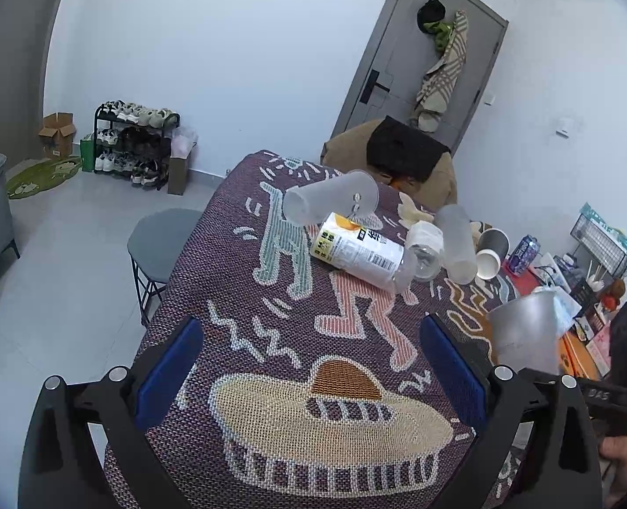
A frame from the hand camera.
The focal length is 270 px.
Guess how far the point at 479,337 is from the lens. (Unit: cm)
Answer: 34.2 centimetres.
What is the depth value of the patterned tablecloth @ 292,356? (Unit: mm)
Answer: 234 millimetres.
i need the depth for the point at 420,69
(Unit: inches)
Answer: 53.5 inches.
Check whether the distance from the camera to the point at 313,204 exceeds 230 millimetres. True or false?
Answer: True.
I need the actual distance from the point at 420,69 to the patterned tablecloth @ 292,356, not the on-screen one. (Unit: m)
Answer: 1.857 metres.
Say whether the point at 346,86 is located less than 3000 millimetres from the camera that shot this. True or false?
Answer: True.
